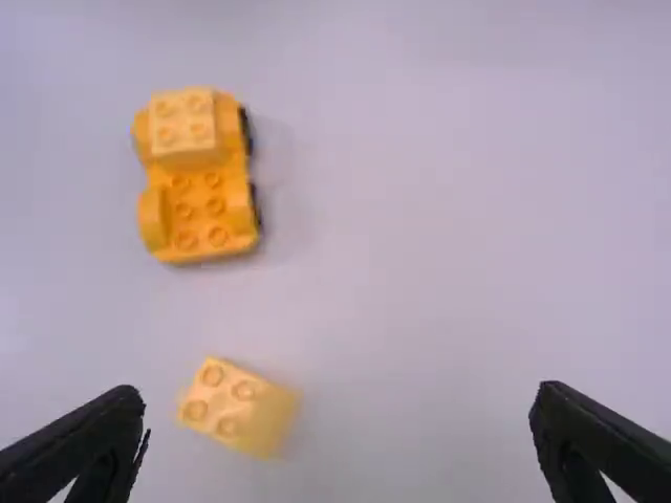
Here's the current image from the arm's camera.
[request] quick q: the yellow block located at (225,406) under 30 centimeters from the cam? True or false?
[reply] True
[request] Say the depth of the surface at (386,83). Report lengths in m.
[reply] 0.261
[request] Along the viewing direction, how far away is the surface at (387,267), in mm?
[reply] 222
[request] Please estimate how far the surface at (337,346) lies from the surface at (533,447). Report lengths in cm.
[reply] 10.5
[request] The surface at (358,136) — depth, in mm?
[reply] 247
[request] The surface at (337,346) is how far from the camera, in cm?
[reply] 20.8
